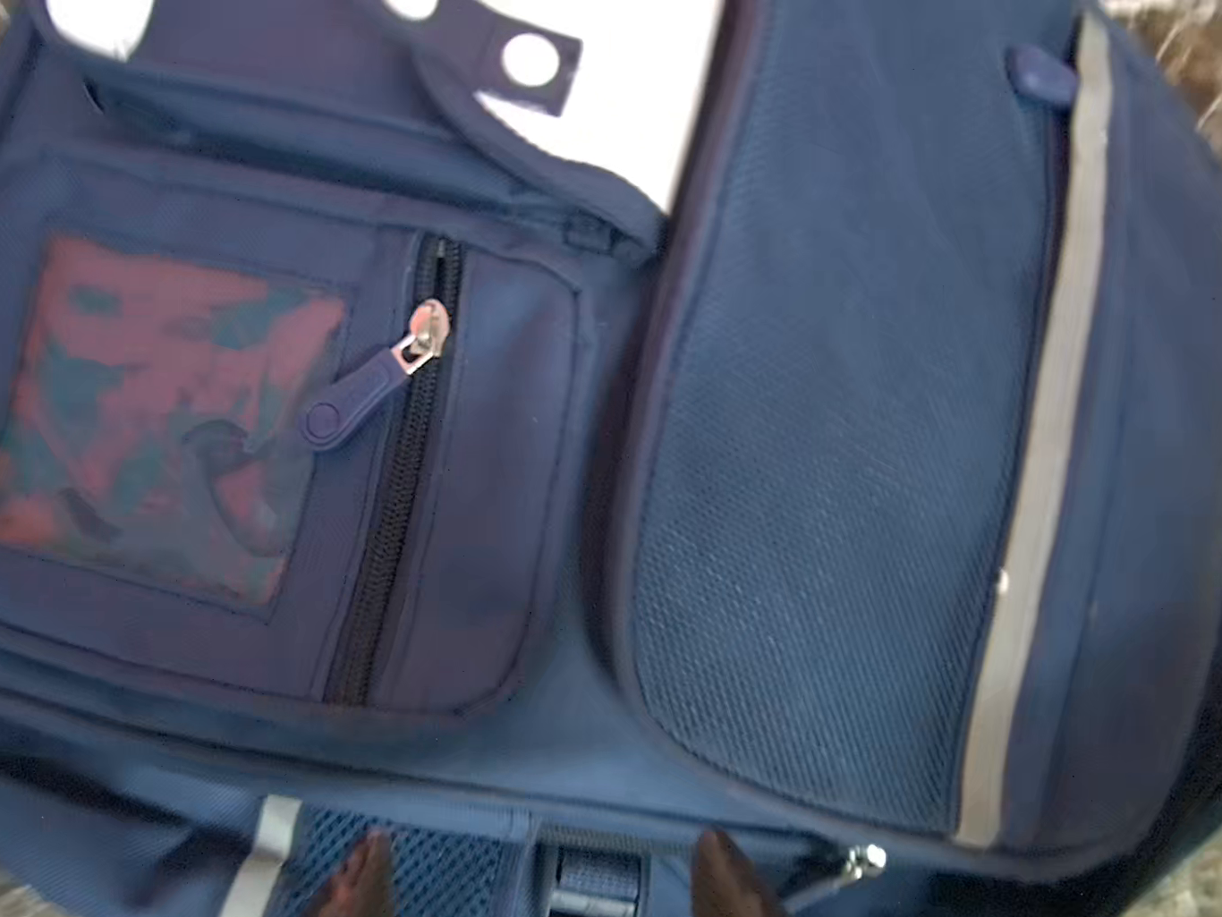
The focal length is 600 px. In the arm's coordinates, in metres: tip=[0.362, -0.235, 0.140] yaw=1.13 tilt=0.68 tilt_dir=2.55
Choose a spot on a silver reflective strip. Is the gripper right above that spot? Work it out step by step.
Silver reflective strip: pixel (1033, 523)
Spot straight below the gripper: (514, 788)
Offset right in the picture: about 0.132 m
Offset up in the picture: about 0.061 m
Picture right, in the arm's axes = (cos(yaw), sin(yaw)) = (cos(1.13), sin(1.13)) = (0.427, 0.904)
Picture up, in the arm's axes = (-sin(yaw), cos(yaw)) = (-0.904, 0.427)
Move = offset right * picture right + offset up * picture up = 0.132 * (0.427, 0.904) + 0.061 * (-0.904, 0.427) = (0.001, 0.145) m
Goal = tip + move = (0.362, -0.235) + (0.001, 0.145) = (0.363, -0.090) m
Distance to move = sqrt(0.001^2 + 0.145^2) = 0.145 m
Lined up (within 0.02 m)? 0.145 >= 0.02, so no
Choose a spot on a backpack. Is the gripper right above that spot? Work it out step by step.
Backpack: pixel (455, 501)
Spot straight below the gripper: (514, 788)
Offset right in the picture: about -0.016 m
Offset up in the picture: about 0.065 m
Picture right, in the arm's axes = (cos(yaw), sin(yaw)) = (cos(1.13), sin(1.13)) = (0.427, 0.904)
Picture up, in the arm's axes = (-sin(yaw), cos(yaw)) = (-0.904, 0.427)
Move = offset right * picture right + offset up * picture up = -0.016 * (0.427, 0.904) + 0.065 * (-0.904, 0.427) = (-0.066, 0.013) m
Goal = tip + move = (0.362, -0.235) + (-0.066, 0.013) = (0.296, -0.222) m
Distance to move = sqrt((-0.066)^2 + 0.013^2) = 0.067 m
Lined up (within 0.02 m)? 0.067 >= 0.02, so no
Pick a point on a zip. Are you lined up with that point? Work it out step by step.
Zip: pixel (437, 258)
Spot straight below the gripper: (514, 788)
Offset right in the picture: about -0.023 m
Offset up in the picture: about 0.125 m
Picture right, in the arm's axes = (cos(yaw), sin(yaw)) = (cos(1.13), sin(1.13)) = (0.427, 0.904)
Picture up, in the arm's axes = (-sin(yaw), cos(yaw)) = (-0.904, 0.427)
Move = offset right * picture right + offset up * picture up = -0.023 * (0.427, 0.904) + 0.125 * (-0.904, 0.427) = (-0.123, 0.033) m
Goal = tip + move = (0.362, -0.235) + (-0.123, 0.033) = (0.239, -0.202) m
Distance to move = sqrt((-0.123)^2 + 0.033^2) = 0.127 m
Lined up (within 0.02 m)? 0.127 >= 0.02, so no
